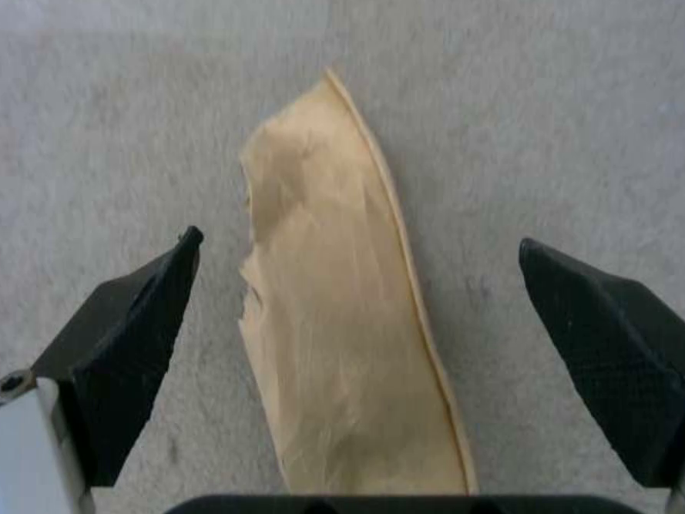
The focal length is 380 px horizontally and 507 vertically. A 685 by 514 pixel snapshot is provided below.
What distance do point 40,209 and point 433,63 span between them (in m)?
0.27

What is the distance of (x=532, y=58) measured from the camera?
0.24 metres

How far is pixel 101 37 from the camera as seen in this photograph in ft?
0.94

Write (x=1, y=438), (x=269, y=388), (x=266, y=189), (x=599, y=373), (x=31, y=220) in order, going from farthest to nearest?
(x=31, y=220)
(x=266, y=189)
(x=269, y=388)
(x=599, y=373)
(x=1, y=438)

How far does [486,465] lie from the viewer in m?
0.17

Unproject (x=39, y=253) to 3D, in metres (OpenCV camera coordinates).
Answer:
(-0.190, -0.001, 0.232)

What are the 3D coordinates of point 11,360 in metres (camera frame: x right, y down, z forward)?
(-0.190, 0.044, 0.212)

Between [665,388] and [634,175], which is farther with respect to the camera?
[634,175]

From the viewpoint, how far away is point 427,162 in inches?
8.75

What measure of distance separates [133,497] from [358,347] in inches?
5.18

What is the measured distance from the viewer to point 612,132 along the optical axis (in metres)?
0.22

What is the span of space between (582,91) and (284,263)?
19.5 centimetres

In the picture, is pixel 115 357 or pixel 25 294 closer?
pixel 115 357

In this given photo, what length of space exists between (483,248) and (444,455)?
0.299 feet

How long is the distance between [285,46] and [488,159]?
0.15 m

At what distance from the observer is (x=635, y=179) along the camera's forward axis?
206 millimetres

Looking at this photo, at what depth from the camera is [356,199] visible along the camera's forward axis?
0.17 m

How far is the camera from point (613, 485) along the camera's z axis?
0.16 metres

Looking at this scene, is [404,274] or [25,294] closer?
[404,274]

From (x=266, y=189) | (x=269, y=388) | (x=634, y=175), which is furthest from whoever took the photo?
(x=634, y=175)

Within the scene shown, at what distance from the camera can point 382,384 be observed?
14.1cm

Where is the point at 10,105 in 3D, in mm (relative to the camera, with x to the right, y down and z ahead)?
(-247, -84, 274)
